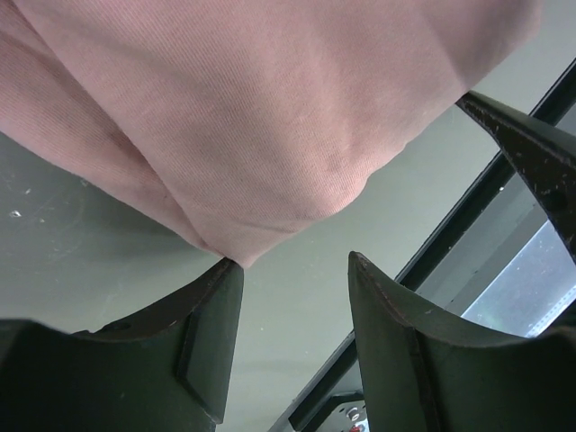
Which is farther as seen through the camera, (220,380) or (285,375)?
(285,375)

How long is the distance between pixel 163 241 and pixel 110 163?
0.04 meters

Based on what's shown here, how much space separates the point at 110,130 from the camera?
0.328ft

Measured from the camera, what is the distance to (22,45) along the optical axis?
79 millimetres

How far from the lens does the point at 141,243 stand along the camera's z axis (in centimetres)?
13.5

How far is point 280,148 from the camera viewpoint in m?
0.11

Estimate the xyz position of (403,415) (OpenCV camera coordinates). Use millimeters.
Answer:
(24, 43, 74)

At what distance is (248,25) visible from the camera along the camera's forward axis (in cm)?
8.5

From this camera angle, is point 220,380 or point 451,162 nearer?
point 220,380

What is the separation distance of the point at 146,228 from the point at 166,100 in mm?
60

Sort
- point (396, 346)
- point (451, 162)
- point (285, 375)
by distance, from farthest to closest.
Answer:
point (285, 375) → point (451, 162) → point (396, 346)

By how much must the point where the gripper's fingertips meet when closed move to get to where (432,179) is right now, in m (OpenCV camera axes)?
(0.084, -0.042, 0.065)

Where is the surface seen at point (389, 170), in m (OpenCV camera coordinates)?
(0.052, -0.025, 0.188)

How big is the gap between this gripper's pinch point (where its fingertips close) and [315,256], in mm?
49

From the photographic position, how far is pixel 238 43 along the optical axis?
0.280 ft

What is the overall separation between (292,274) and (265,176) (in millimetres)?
93

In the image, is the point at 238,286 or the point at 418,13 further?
the point at 238,286

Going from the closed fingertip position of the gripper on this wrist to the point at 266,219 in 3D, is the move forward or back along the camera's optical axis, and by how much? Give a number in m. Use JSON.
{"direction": "back", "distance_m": 0.022}

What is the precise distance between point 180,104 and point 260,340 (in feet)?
0.54

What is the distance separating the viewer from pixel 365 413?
0.36 meters

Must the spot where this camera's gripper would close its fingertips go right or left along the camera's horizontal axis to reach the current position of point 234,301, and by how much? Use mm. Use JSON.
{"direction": "left", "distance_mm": 22}

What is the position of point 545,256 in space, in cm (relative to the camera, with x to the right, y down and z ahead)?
(29.3, 4.6, 40.2)

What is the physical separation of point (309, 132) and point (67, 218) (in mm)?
85

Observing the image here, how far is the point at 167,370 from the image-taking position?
2.53 inches

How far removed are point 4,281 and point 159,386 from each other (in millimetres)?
91

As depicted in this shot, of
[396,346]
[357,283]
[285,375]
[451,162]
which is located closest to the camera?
[396,346]

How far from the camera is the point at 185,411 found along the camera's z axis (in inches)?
2.97
